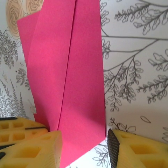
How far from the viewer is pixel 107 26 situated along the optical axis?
7.7 cm

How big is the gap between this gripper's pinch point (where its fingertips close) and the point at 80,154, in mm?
40

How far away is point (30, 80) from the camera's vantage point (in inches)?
5.76

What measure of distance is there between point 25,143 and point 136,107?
0.06 m

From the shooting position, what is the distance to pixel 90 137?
10.7cm

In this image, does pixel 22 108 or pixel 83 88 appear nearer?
pixel 83 88

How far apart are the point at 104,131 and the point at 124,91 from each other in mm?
35

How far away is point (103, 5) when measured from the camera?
76mm

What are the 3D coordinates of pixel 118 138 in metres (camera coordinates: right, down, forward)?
(0.019, 0.030, 0.075)

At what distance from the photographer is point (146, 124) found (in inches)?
2.98

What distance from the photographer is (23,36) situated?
0.455 ft

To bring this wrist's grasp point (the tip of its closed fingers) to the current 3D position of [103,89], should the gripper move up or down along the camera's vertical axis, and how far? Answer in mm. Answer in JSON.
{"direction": "up", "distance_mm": 32}

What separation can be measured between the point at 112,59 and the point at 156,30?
0.086 ft

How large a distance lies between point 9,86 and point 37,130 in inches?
3.66

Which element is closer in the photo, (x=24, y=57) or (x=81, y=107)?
(x=81, y=107)

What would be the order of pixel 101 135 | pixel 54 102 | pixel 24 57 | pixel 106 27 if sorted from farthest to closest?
pixel 24 57
pixel 54 102
pixel 101 135
pixel 106 27

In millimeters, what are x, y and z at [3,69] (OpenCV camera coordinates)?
(-115, -21, 196)

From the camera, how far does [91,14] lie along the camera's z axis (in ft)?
0.27

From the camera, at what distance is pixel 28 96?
6.46 inches

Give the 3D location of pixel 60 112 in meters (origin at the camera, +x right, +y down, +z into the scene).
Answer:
(-0.021, 0.026, 0.125)

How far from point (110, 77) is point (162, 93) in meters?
0.03

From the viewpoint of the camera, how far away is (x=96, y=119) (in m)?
0.10

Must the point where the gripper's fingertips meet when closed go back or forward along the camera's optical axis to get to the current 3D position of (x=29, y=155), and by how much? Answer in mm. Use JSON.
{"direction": "back", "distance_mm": 22}

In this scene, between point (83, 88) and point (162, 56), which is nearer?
point (162, 56)

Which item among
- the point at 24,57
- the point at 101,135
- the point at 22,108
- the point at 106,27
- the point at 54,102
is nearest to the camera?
the point at 106,27

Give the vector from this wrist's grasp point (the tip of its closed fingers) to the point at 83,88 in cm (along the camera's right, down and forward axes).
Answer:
(-0.2, -3.2, 0.7)

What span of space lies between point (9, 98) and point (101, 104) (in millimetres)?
169
